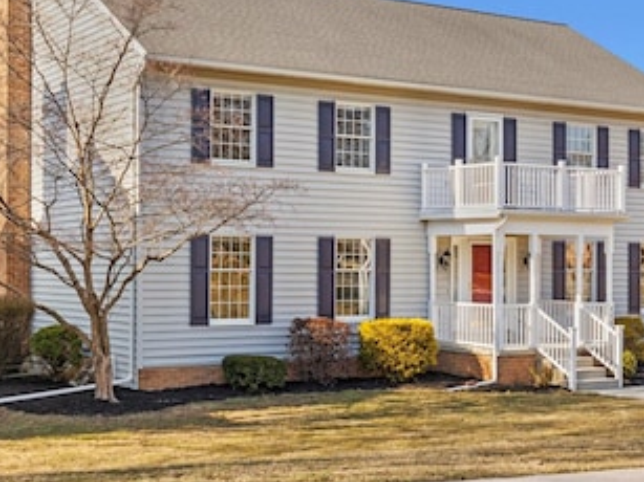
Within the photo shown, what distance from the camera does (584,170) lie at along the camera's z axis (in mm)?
21266

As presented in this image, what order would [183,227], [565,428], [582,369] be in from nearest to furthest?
[565,428] → [183,227] → [582,369]

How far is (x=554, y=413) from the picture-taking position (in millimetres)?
16334

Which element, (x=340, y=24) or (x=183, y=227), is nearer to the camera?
(x=183, y=227)

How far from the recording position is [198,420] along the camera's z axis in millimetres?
15618

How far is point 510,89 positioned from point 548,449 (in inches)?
489

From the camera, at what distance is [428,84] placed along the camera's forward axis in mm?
20844

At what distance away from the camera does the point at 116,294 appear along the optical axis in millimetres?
17931

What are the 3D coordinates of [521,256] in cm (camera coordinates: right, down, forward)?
(456, 36, 2269)

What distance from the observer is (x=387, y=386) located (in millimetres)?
19500

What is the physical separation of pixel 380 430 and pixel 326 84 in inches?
325

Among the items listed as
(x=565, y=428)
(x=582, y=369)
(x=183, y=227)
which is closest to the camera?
(x=565, y=428)

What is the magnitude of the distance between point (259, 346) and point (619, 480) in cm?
1133

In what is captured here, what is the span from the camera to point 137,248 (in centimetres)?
1837

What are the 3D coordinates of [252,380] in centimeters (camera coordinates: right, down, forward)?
(-127, 257, 1849)

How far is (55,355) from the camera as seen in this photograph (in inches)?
771

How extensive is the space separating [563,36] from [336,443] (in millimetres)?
17522

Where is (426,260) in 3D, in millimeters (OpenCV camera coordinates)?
(2255, 428, 21372)

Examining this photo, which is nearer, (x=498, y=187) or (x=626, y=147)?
(x=498, y=187)

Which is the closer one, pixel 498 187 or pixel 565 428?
pixel 565 428

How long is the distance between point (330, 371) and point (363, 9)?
969 centimetres

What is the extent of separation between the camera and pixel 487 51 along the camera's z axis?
79.2 ft

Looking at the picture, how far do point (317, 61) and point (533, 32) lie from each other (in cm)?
915
